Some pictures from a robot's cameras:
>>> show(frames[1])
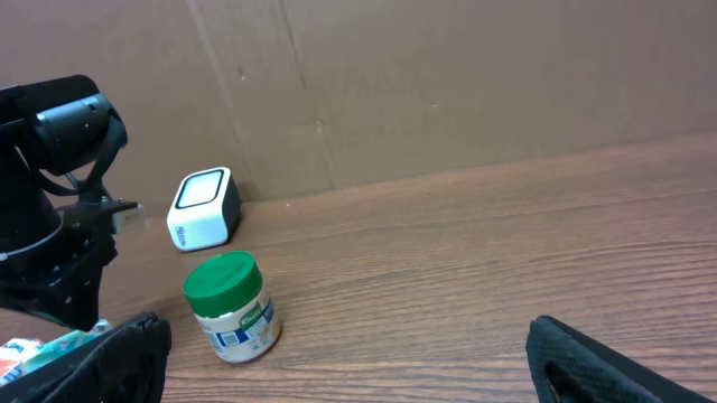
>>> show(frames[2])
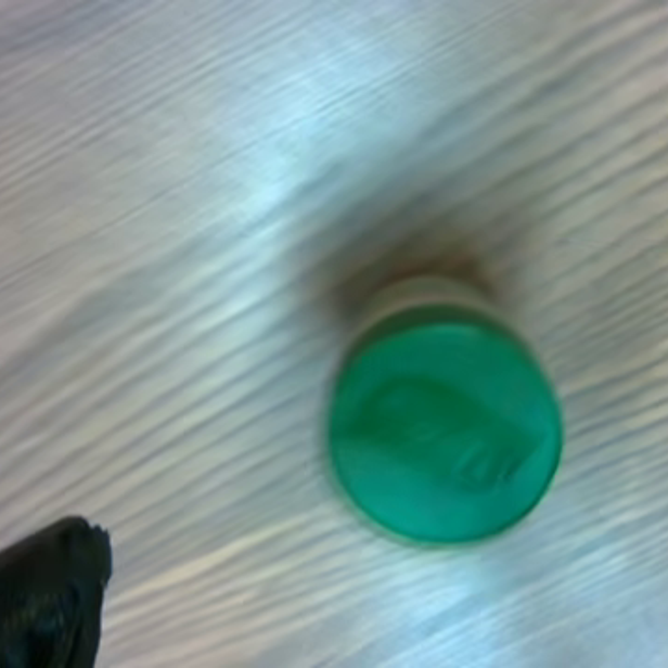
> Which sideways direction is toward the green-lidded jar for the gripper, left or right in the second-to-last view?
left
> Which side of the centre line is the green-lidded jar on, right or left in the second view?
right
